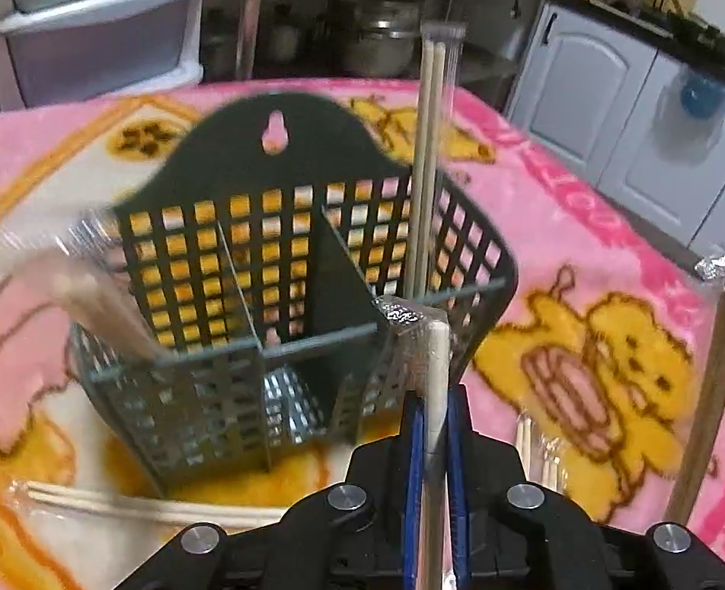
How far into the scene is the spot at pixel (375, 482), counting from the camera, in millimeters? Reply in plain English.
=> The spot at pixel (375, 482) has a depth from the camera of 85 millimeters.
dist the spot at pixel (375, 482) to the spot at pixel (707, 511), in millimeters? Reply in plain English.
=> Taking depth into account, the spot at pixel (375, 482) and the spot at pixel (707, 511) are 290 millimeters apart.
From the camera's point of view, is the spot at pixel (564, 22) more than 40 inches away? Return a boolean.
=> True
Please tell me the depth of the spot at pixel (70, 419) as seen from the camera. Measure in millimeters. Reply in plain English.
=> Relative to the camera, the spot at pixel (70, 419) sits at a depth of 224 millimeters.
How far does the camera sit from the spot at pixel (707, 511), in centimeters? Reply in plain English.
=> The camera sees the spot at pixel (707, 511) at a depth of 22.8 centimeters.
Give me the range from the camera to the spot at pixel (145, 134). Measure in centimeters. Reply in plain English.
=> The camera is separated from the spot at pixel (145, 134) by 44.4 centimeters.
